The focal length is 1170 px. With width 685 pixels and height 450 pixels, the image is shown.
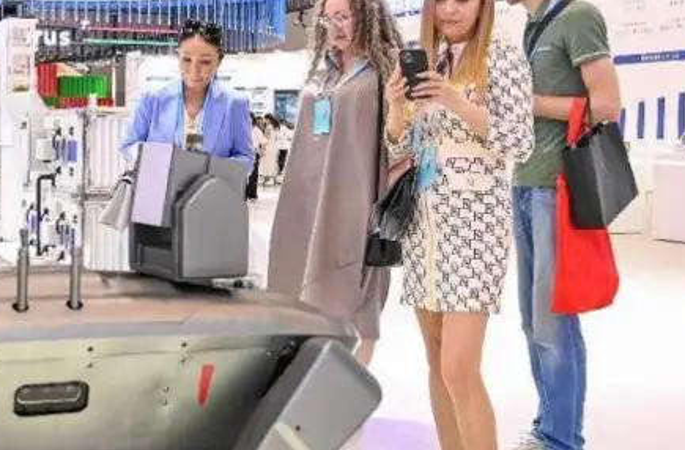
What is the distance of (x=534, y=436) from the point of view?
370 centimetres

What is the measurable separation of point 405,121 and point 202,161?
1.19 meters

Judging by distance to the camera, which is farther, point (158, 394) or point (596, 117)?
point (596, 117)

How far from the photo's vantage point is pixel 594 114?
3.22 m

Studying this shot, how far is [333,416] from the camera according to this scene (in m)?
1.44

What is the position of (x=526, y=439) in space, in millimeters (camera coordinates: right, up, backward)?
(569, -672, -3781)

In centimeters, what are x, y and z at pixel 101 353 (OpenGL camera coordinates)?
(-28, -15, -134)

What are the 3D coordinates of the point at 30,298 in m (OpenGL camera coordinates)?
(-0.38, -0.09, -1.42)

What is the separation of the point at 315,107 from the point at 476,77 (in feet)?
2.78

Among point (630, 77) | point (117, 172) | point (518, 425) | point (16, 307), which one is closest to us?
point (16, 307)

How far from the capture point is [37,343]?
1.30m

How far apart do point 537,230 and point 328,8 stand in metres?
0.84

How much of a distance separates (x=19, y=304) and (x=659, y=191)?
37.7 feet

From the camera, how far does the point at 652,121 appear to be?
1347 centimetres

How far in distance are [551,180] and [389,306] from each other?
388 centimetres

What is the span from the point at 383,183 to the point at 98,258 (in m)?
4.22

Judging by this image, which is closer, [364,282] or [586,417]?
[364,282]

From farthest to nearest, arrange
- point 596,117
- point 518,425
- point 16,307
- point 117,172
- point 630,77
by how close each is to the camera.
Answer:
1. point 630,77
2. point 117,172
3. point 518,425
4. point 596,117
5. point 16,307

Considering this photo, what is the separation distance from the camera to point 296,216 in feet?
11.2

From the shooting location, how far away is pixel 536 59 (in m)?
3.31

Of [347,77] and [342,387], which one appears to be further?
[347,77]

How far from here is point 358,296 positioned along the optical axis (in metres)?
3.35

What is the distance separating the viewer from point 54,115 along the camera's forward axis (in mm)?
8085
